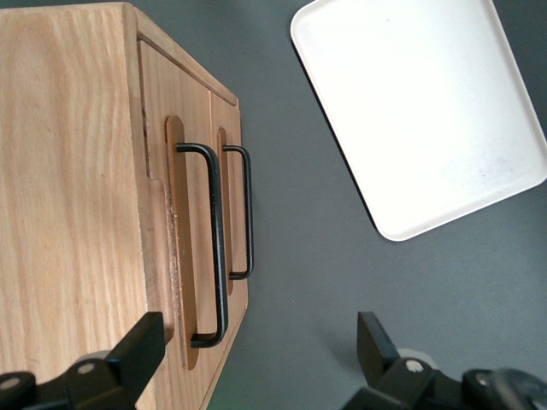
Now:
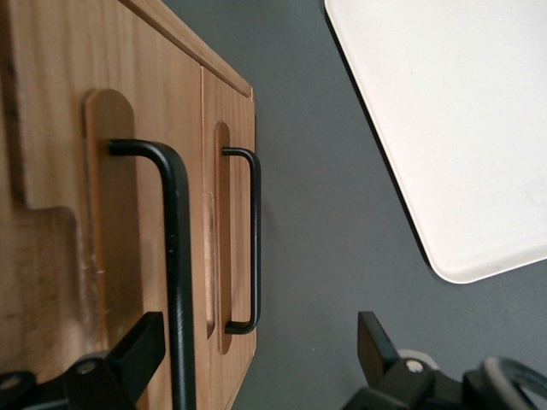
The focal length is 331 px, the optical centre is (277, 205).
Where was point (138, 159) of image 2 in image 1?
[186, 155]
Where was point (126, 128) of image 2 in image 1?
[182, 136]
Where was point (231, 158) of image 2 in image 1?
[227, 153]
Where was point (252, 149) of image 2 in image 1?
[241, 145]
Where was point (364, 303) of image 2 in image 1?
[330, 262]
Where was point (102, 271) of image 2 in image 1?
[176, 215]
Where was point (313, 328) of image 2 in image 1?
[292, 284]
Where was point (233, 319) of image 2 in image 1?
[234, 270]
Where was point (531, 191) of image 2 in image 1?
[445, 170]
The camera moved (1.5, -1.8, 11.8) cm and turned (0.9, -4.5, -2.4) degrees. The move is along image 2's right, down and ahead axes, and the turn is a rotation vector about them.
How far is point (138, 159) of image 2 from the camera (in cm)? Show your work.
In image 1: (186, 155)
Lens distortion: small
Without the rotation = (186, 155) rotated by (-0.9, 4.5, 2.4) degrees = (216, 158)
Disparity in x = 216 − 138 = 78 px
Pixels from centre = 216 − 277 = -61 px
Depth = (focal length × move right − pixels from centre × move ahead) / disparity = (331 × 1.5 − (-61) × 11.8) / 78 = (496.5 − (-719.8)) / 78 = 1216.3 / 78 = 15.6 cm
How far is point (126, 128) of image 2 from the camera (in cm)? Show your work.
In image 1: (182, 136)
Lens distortion: small
Without the rotation = (182, 136) rotated by (-0.9, 4.5, 2.4) degrees = (213, 139)
Disparity in x = 213 − 126 = 87 px
Pixels from centre = 213 − 277 = -64 px
Depth = (focal length × move right − pixels from centre × move ahead) / disparity = (331 × 1.5 − (-64) × 11.8) / 87 = (496.5 − (-755.2)) / 87 = 1251.7 / 87 = 14.4 cm
